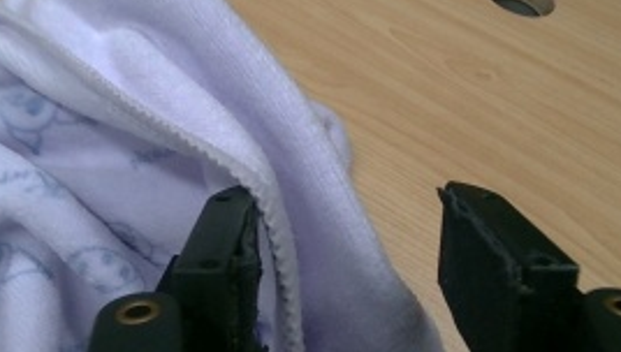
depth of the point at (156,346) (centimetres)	6.0
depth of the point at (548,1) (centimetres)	35.9
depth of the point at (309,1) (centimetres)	31.9
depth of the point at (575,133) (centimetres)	27.9
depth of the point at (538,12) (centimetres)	35.8
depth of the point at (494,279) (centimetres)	7.8
